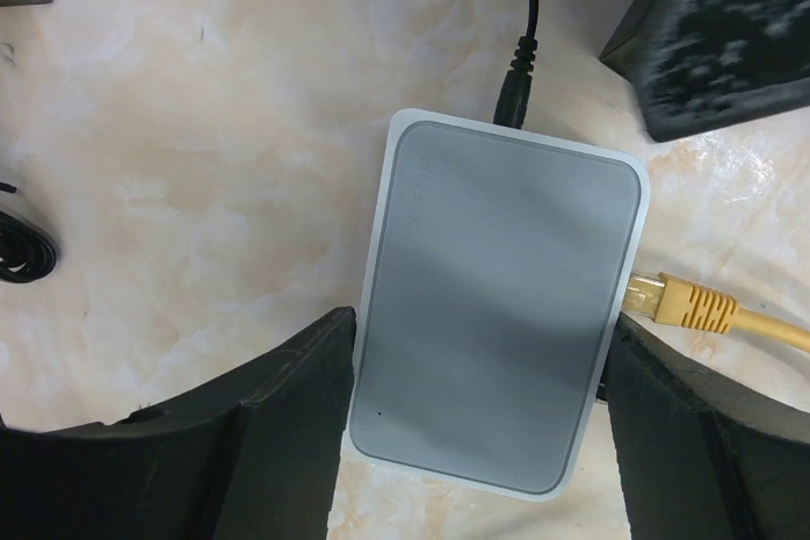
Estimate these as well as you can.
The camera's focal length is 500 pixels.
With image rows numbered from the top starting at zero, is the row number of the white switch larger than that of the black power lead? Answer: yes
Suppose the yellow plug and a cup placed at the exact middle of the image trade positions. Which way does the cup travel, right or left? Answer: right
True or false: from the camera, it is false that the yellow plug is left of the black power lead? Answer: true
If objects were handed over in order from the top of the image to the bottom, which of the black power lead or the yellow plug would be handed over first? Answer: the black power lead
